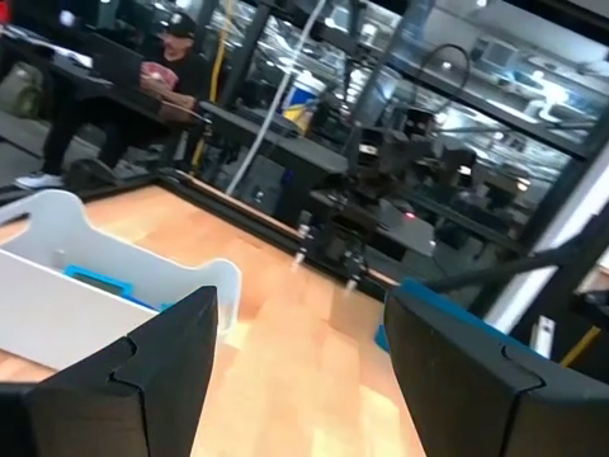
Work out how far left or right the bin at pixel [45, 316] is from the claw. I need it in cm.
Left: 15.9 cm
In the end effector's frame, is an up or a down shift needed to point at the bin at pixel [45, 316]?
Down
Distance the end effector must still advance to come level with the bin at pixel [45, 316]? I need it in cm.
14.6 cm
